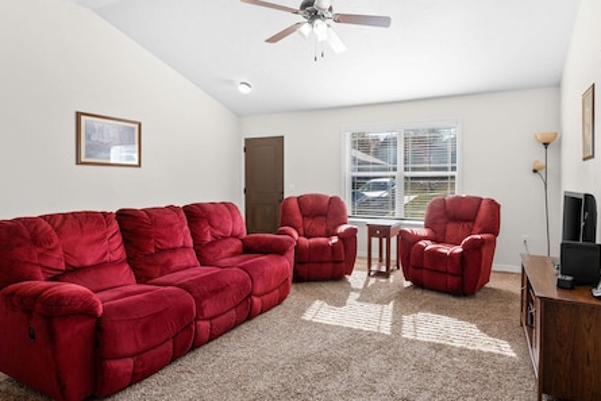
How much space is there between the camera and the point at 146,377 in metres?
2.35

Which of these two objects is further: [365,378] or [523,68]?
[523,68]

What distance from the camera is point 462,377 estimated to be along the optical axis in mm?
2092

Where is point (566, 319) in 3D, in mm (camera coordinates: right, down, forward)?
(1307, 582, 1651)

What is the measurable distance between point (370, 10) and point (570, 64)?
6.87 feet

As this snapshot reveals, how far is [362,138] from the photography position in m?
5.59

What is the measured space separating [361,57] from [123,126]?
3087 millimetres

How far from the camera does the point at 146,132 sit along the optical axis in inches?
203

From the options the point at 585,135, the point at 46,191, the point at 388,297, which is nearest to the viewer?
the point at 585,135

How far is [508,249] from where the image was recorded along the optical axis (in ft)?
14.6

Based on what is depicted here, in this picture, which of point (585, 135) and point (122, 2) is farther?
point (122, 2)

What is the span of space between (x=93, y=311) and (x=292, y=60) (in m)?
3.52

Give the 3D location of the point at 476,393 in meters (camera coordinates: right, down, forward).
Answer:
(0.97, 1.05, 1.93)

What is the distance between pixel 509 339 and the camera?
2.53m

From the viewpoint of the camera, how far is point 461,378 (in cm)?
208

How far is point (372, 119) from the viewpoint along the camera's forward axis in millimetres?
5400

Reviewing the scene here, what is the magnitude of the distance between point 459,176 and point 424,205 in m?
0.68

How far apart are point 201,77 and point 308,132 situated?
1784mm

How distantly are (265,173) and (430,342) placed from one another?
445cm

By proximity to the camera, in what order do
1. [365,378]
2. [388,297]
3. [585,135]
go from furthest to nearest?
[388,297] > [585,135] > [365,378]

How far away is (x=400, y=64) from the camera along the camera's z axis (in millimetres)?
4151

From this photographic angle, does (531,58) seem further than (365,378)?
Yes

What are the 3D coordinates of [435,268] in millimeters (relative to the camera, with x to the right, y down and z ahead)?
(1377, 675, 3549)
